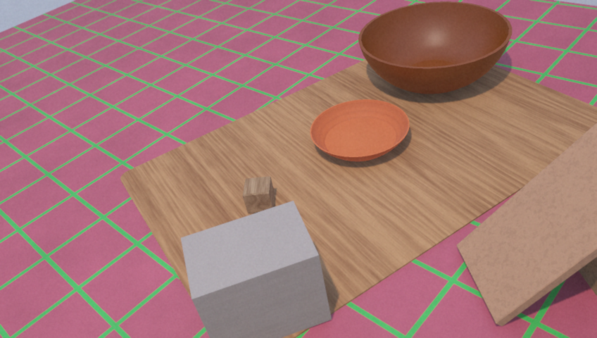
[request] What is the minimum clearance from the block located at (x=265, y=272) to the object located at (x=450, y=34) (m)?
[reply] 0.198 metres
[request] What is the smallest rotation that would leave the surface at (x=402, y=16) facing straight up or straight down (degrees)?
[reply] 74 deg
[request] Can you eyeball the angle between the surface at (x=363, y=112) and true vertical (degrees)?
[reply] 44 deg
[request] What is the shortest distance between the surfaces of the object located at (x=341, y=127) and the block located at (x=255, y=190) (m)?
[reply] 0.053 metres
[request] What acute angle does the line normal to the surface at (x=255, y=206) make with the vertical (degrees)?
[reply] 90 deg
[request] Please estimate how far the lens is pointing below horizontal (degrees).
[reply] 38 deg
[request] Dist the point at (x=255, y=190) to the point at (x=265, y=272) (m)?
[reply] 0.128 metres
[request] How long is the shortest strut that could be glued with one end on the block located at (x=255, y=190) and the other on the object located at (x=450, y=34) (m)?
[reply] 0.154 metres
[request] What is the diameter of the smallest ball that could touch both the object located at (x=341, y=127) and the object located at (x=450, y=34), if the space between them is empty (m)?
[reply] 0.023 metres
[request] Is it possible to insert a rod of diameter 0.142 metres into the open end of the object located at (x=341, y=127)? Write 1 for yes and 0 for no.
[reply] 0
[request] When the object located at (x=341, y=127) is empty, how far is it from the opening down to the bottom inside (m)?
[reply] 0.013 metres
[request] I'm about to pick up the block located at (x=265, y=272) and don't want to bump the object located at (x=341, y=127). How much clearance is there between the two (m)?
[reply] 0.102 metres
